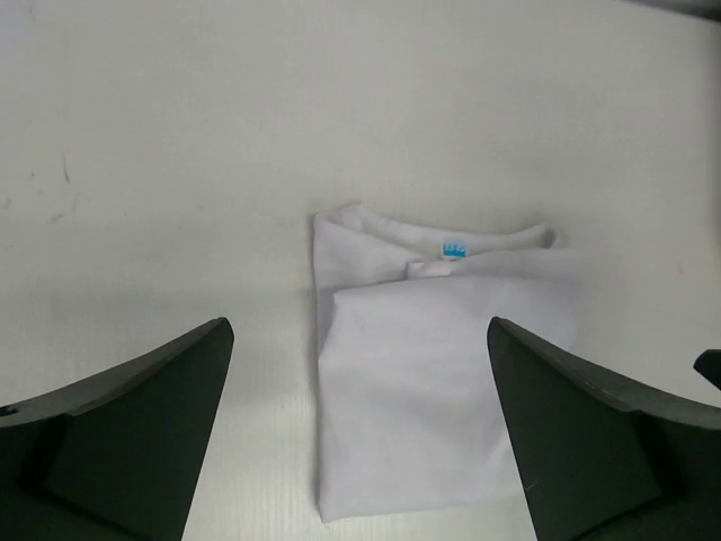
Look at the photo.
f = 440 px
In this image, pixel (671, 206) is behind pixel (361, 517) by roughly 13.2 centimeters.
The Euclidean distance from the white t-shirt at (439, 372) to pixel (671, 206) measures 31.3 centimeters.
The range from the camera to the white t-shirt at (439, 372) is 34.5 centimeters.
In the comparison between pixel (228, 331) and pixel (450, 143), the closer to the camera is pixel (228, 331).
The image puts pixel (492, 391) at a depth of 35.7 centimeters.
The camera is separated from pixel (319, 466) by 31.1 centimeters.
